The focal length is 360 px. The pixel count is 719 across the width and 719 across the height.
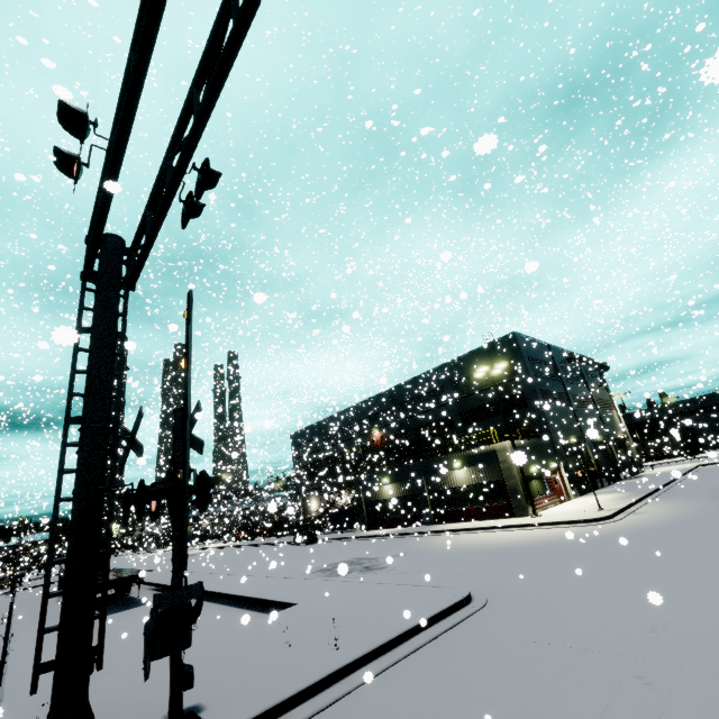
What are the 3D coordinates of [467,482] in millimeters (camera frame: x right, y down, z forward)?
(8156, 9255, 27047)

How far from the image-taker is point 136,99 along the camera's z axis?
14.8ft

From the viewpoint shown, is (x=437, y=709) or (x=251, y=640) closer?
(x=437, y=709)

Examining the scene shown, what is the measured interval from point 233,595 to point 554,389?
3262 centimetres

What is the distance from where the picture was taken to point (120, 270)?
7.77 m

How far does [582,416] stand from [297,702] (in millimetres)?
40178

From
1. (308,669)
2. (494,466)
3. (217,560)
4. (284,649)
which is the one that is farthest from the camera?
(217,560)

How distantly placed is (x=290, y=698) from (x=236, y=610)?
10.4 metres

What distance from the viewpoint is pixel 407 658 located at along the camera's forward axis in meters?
7.27

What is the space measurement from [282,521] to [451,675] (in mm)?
42365

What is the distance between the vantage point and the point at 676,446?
6744cm

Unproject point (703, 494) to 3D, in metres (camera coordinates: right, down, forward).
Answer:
(20.02, 7.87, 20.91)

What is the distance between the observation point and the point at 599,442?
39.4 meters

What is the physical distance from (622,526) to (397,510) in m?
18.9

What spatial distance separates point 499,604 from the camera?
30.6 feet

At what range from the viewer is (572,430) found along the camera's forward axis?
3444 centimetres

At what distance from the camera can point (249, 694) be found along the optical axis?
6395 millimetres

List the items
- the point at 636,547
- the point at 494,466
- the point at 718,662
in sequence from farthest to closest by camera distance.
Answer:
the point at 494,466 > the point at 636,547 > the point at 718,662

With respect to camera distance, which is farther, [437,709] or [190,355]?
[190,355]

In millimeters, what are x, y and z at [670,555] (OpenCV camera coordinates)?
(9376, 5917, 10852)

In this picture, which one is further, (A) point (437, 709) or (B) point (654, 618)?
(B) point (654, 618)

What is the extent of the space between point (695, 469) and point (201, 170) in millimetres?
52005

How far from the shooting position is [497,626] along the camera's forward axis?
8.06 metres
